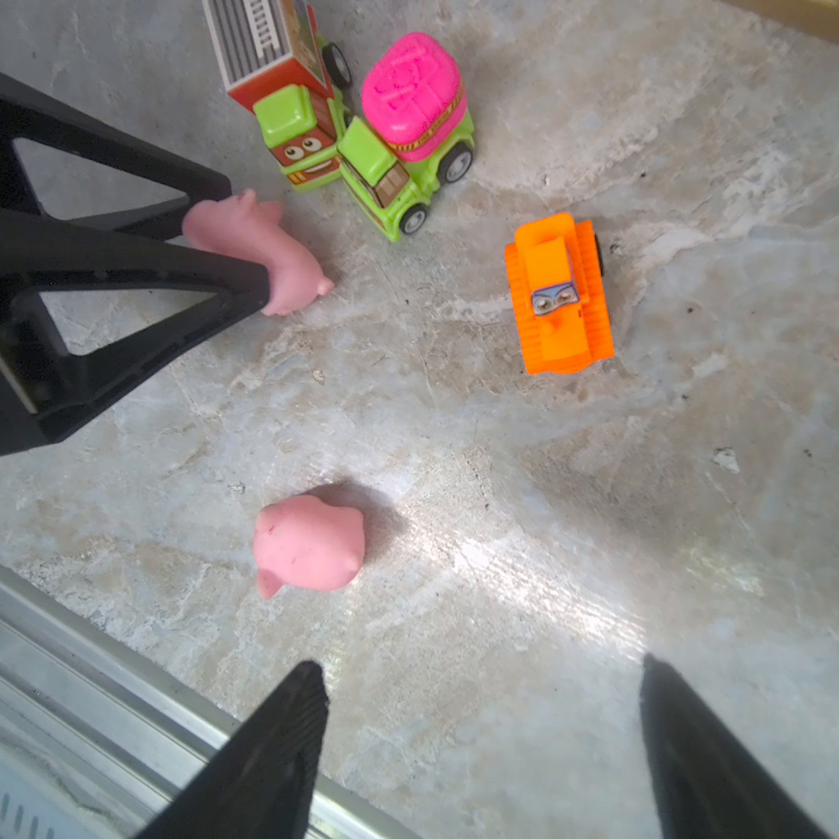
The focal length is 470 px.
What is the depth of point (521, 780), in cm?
18.2
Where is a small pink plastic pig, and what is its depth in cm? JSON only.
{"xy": [305, 534], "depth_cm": 16.9}
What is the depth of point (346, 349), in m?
0.186
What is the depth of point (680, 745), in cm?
7.5
